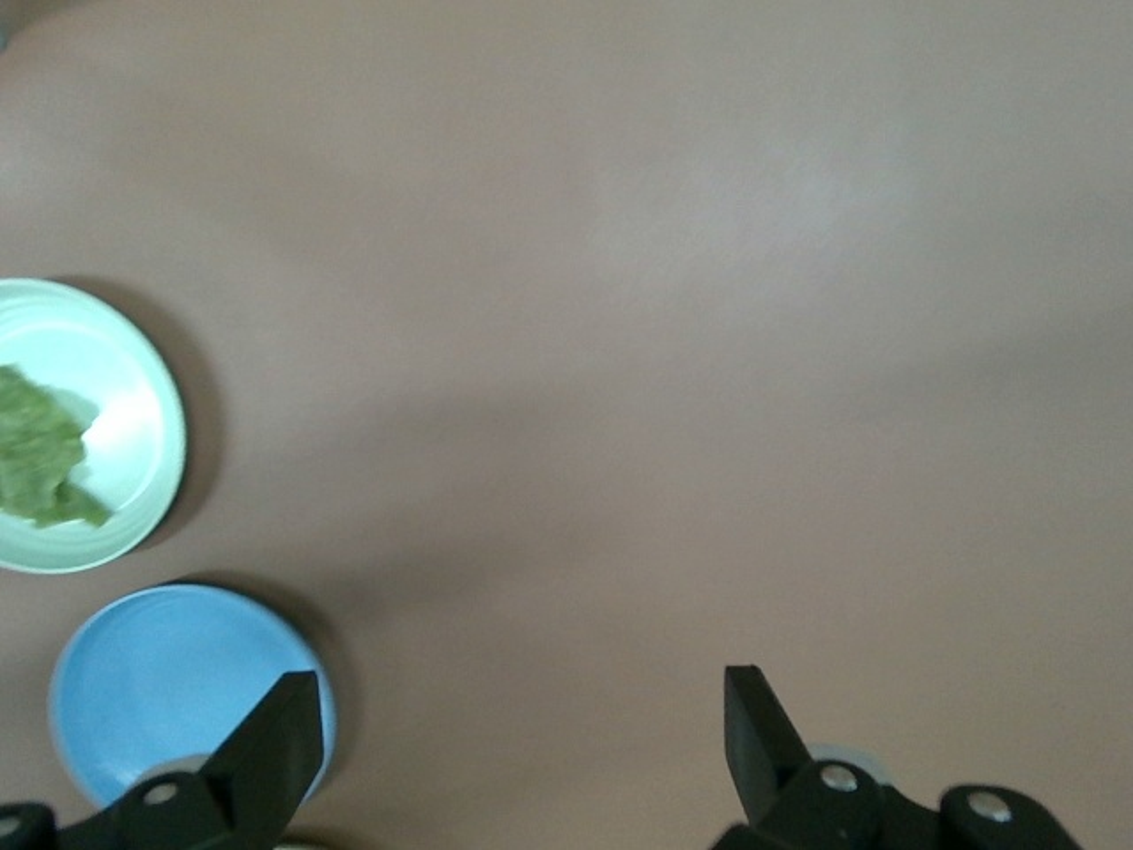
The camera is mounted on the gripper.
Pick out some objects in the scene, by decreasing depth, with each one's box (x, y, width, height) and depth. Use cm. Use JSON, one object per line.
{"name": "blue plate", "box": [50, 584, 286, 224], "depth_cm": 50.3}
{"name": "green lettuce leaf", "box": [0, 365, 112, 163], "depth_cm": 45.9}
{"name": "light green plate", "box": [0, 278, 186, 296], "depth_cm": 45.8}

